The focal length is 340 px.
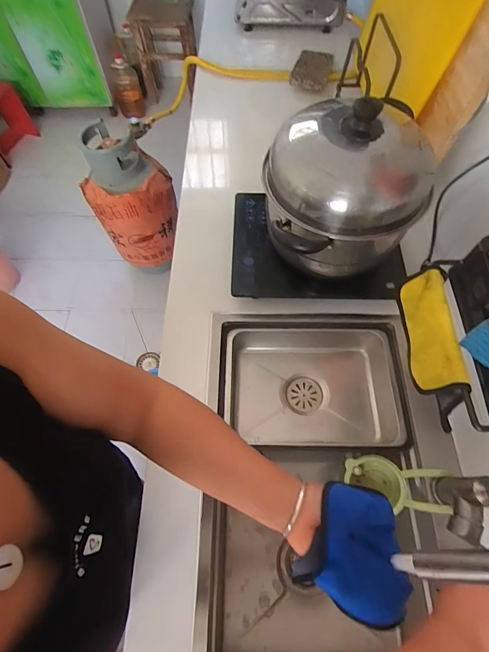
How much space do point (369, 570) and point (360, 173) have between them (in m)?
0.535

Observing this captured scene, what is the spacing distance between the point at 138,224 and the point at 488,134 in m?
1.126

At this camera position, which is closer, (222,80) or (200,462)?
(200,462)

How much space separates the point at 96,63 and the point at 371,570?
2456mm

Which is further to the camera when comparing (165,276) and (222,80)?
(222,80)

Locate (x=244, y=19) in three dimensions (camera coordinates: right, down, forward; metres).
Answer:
(-0.001, -1.036, 1.163)

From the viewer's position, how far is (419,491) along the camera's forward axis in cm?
58.9

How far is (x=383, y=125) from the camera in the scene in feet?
1.734

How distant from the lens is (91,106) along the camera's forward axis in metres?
2.110

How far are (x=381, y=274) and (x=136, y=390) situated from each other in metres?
0.533

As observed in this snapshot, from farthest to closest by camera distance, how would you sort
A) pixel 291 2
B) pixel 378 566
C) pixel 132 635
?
pixel 291 2 → pixel 132 635 → pixel 378 566

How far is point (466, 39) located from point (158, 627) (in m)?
1.108

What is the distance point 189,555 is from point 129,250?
1.254m

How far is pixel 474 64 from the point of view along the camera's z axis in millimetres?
624

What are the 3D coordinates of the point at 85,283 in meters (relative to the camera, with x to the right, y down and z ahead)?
(-0.822, -0.219, 1.779)

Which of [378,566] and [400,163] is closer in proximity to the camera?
[378,566]

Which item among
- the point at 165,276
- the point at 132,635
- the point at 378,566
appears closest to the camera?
the point at 378,566

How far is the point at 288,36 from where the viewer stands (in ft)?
4.114

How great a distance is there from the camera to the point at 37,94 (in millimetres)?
2074

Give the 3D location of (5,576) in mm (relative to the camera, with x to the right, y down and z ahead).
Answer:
(-154, 162, 222)

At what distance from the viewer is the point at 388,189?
53.0 centimetres

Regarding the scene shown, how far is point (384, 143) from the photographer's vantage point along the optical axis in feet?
1.722

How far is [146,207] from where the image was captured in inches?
50.39
